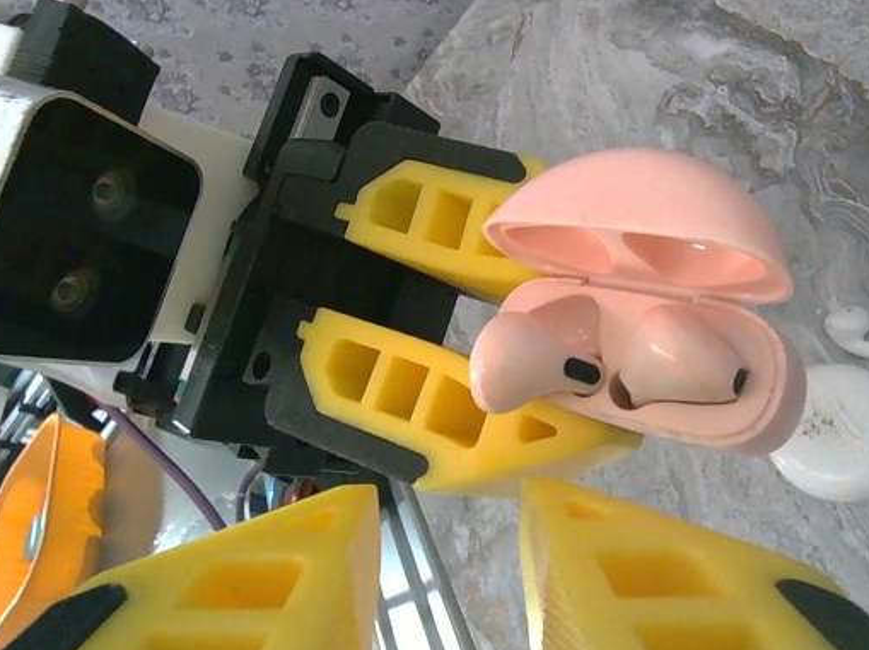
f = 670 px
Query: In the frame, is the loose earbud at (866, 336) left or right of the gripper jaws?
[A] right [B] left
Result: A
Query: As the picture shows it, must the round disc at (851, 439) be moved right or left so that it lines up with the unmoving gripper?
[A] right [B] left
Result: B
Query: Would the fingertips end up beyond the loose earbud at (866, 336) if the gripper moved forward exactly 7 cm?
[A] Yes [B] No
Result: B
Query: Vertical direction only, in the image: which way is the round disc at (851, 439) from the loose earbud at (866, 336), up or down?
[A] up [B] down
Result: B
